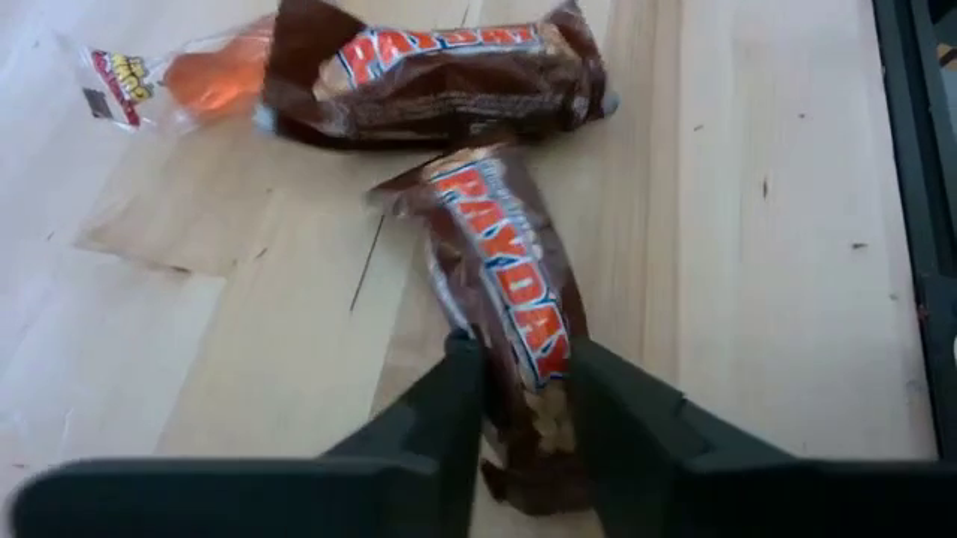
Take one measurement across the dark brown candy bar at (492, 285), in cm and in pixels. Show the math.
True size ≈ 8.6 cm
Endpoints: (441, 157), (583, 509)
Apparent size = sqrt((583 - 441)^2 + (509 - 157)^2) = 380 px
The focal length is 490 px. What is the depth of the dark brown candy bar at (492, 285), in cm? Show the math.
Depth = focal length * true size / apparent size = 490 * 8.6 / 380 = 11.1 cm
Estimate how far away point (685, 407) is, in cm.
7.2
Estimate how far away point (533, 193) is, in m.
0.116
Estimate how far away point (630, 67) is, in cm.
15.7
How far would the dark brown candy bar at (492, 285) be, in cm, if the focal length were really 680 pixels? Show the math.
Depth = focal length * true size / apparent size = 680 * 8.6 / 380 = 15.4 cm
